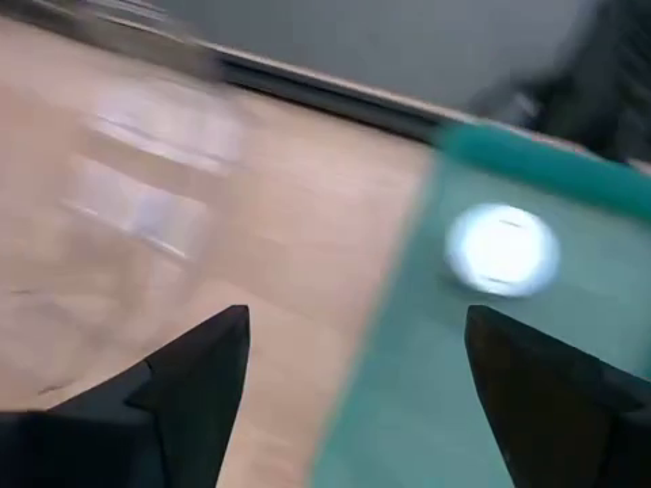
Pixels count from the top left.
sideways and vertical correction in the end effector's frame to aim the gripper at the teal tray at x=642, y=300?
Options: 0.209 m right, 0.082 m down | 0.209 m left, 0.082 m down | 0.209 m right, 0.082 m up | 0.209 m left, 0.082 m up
0.209 m right, 0.082 m down
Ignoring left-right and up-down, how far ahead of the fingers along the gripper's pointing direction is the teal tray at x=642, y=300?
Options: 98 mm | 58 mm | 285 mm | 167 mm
167 mm
